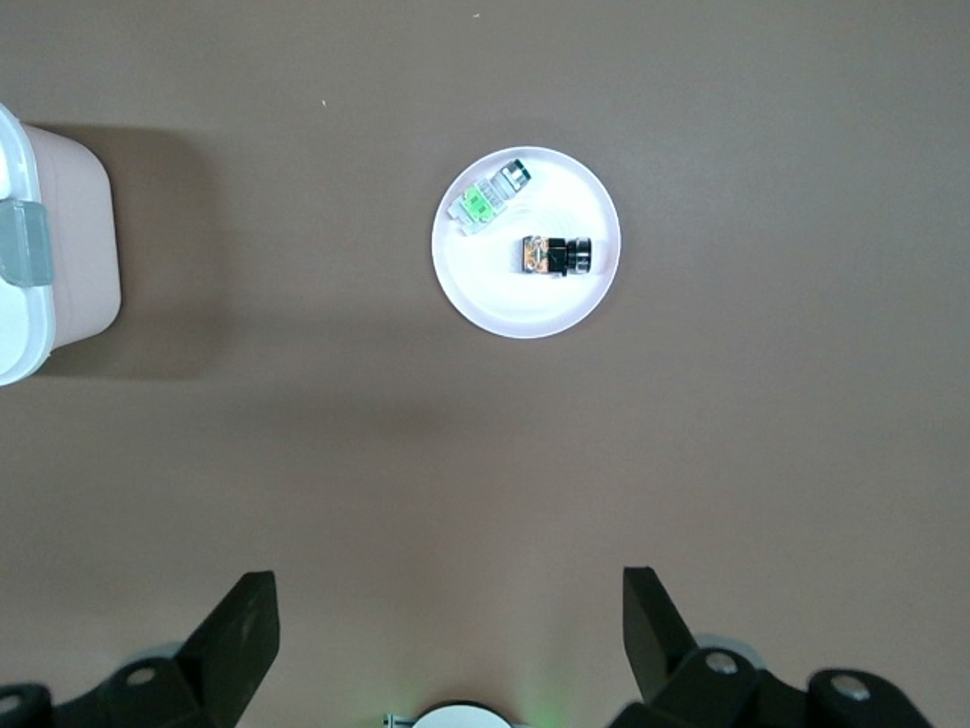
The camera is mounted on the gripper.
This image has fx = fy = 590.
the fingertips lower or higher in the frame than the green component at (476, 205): lower
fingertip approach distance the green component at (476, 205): 41 cm
